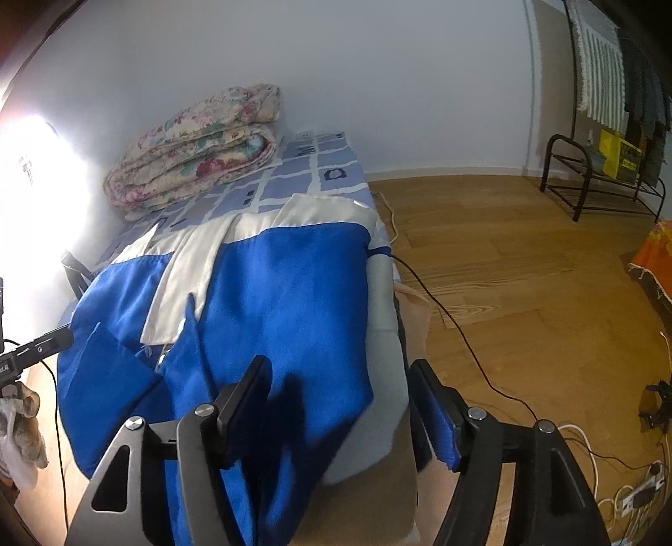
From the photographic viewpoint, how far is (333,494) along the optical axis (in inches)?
3.40

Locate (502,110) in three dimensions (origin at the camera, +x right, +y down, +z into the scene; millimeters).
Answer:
(938, -1025, 974)

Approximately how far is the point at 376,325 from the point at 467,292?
26.13 inches

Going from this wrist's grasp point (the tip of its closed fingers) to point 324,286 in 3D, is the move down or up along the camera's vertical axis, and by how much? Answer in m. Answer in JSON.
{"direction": "up", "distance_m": 0.039}

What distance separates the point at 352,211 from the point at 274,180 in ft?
1.950

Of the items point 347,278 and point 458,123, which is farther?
point 458,123

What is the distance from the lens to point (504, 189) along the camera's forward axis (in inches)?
43.22

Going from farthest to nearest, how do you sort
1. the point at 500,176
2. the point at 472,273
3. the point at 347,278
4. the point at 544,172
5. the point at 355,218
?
the point at 500,176 → the point at 544,172 → the point at 472,273 → the point at 355,218 → the point at 347,278

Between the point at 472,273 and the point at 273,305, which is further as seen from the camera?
the point at 472,273

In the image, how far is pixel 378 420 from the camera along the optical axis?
9.9 centimetres

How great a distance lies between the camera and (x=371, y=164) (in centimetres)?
122.7

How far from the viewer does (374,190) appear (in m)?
1.206

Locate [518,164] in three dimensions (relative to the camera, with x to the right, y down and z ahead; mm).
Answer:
(1154, -805, 1202)

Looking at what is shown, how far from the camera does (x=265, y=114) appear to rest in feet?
2.080

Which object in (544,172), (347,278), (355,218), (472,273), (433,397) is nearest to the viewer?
(433,397)

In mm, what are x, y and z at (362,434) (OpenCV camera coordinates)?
(11, 59, 96)

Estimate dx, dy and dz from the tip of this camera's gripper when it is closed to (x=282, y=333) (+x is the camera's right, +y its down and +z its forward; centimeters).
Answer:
(-2.8, -1.6, -0.2)

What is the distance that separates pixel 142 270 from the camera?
0.197m

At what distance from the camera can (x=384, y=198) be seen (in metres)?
1.132

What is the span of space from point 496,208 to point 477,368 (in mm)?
826

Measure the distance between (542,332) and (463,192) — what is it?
81.3 cm

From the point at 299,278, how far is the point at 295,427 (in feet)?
0.262

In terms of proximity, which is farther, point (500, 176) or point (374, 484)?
point (500, 176)

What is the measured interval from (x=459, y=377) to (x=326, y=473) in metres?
0.527

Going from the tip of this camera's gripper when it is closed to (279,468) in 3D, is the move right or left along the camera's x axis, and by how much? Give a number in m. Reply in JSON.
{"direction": "left", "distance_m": 0.024}

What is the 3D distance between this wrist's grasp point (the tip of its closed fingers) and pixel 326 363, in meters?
0.028

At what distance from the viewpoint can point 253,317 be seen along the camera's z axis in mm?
151
